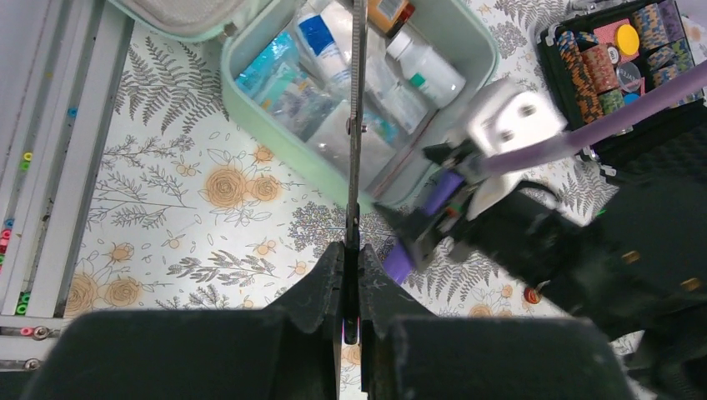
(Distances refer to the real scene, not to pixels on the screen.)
Tell me the distance between the spot at pixel 167,130 and the spot at pixel 190,157. Reply in plain English.
It comes to 1.4 inches.
Along the viewing direction, how far away is the spot at pixel 675,272? Reply in plain English.
It's roughly 5.8 inches from the lens.
Which is further off, the spot at pixel 109,77 or the spot at pixel 515,120? Reply in plain English.
Farther: the spot at pixel 109,77
Is the spot at pixel 488,114 out past 3.7 inches from the camera? (yes/no)
yes
Could you work out the distance between the spot at pixel 488,114 and the spot at pixel 109,77? Reply in plain English.
My estimate is 14.8 inches.
What's the camera's distance to the spot at pixel 167,130? Reply in plain English.
About 14.5 inches from the camera.
